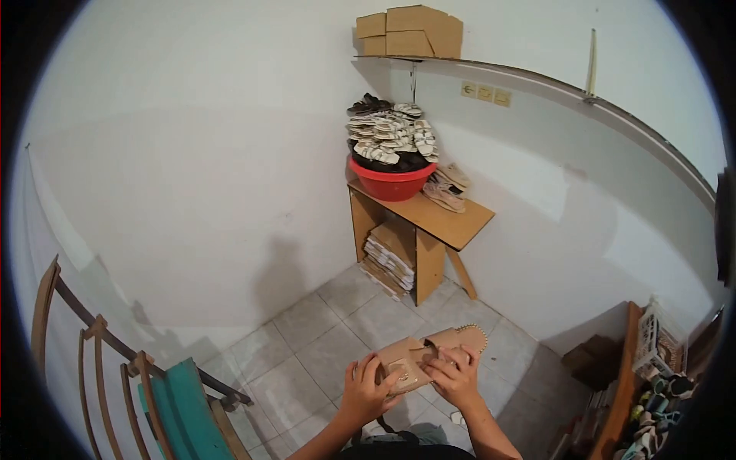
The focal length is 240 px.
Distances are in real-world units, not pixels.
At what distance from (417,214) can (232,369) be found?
4.878ft

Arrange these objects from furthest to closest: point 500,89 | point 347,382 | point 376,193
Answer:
point 376,193 > point 500,89 > point 347,382

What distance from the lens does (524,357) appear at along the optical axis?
1.12 meters

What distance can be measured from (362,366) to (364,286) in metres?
1.34

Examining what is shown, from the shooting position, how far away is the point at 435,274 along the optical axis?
1485 mm

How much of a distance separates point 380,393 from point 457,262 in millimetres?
1327

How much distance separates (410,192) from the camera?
49.67 inches

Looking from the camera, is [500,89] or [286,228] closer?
[500,89]

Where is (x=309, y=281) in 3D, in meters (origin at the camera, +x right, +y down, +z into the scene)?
(-0.445, 0.370, 1.552)

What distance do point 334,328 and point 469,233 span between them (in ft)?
3.38

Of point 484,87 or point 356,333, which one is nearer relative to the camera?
point 484,87

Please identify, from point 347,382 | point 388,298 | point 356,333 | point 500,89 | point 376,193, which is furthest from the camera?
point 388,298

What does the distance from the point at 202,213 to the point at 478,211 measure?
162.3 cm

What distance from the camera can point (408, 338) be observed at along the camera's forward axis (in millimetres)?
373

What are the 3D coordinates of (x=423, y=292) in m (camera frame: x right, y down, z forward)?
(0.328, 0.426, 1.489)

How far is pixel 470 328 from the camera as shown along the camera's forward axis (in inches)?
15.26

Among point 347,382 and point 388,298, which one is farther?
point 388,298

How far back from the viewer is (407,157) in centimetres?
108.3

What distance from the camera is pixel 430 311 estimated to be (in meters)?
1.48

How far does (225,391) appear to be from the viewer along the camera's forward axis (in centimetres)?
83.0

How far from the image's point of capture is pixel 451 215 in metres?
1.12

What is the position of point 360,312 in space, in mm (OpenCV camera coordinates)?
(-94, 574, 1531)

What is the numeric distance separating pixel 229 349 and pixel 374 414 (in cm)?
145.5
